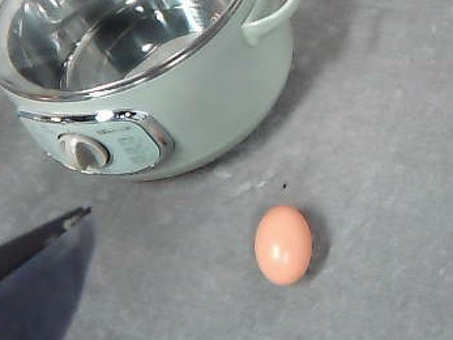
Q: Reading this image like a line of English text, which would you reach first, the brown egg at x=283, y=234 or the knob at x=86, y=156?
A: the knob
Q: In image terms, which way, right or left, should the gripper shift to go from the brown egg at x=283, y=234 over to the knob?
A: left
